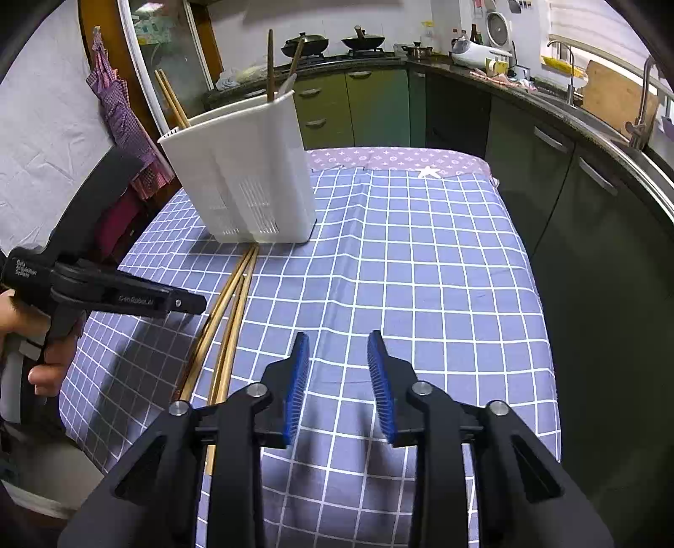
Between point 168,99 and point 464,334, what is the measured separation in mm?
382

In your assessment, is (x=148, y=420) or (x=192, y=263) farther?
(x=192, y=263)

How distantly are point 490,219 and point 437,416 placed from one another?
0.943ft

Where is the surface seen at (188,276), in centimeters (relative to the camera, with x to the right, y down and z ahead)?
(-18.3, -0.3, 28.9)

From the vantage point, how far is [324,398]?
18.1cm

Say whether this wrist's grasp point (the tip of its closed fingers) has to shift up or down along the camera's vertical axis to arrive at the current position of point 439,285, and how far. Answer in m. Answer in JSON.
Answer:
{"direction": "up", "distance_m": 0.030}

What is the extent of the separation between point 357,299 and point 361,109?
1.634 metres

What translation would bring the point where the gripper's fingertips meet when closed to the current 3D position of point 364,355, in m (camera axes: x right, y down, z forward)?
(0.022, 0.025, 0.070)

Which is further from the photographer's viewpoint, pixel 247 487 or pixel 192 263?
pixel 192 263

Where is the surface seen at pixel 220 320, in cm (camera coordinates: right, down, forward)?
(-11.5, 4.2, 24.0)

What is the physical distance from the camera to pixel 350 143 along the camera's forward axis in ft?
5.341

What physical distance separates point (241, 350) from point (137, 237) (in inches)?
58.62

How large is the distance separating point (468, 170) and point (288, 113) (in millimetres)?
297

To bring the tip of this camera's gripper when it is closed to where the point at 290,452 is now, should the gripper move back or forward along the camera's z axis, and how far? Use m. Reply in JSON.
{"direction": "forward", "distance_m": 0.027}

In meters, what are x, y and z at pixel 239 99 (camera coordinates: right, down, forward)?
(-0.603, -1.133, 1.282)

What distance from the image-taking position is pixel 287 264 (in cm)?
27.3

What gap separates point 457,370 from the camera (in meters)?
0.177

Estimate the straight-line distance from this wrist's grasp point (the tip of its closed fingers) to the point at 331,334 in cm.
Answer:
8.6

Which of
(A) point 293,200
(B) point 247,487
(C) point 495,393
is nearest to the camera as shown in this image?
(B) point 247,487

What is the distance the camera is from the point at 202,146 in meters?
0.196

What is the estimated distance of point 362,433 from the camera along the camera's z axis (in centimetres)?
16.0

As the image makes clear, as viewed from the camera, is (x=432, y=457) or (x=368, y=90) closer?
(x=432, y=457)

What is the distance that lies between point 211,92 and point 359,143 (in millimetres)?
1125

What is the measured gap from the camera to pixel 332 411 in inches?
6.87

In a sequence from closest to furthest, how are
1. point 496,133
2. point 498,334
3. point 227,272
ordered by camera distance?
point 498,334 → point 227,272 → point 496,133

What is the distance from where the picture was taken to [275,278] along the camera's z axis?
26.3 centimetres

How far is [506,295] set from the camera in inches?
8.16
